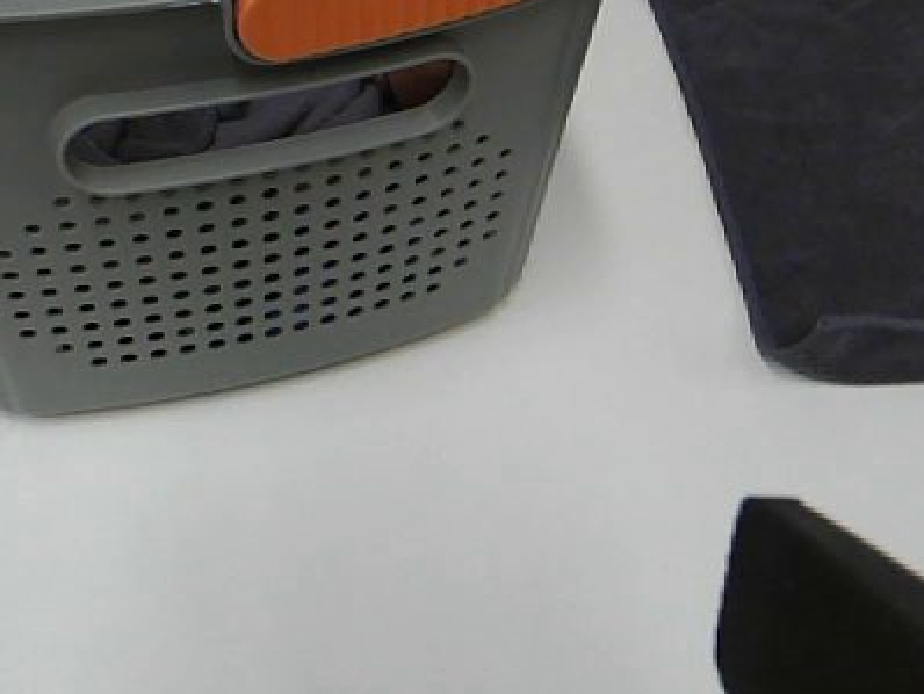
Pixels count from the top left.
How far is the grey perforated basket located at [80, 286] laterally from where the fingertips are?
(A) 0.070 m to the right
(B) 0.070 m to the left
B

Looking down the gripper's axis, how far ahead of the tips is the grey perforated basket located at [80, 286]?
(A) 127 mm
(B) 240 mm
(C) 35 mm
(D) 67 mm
B

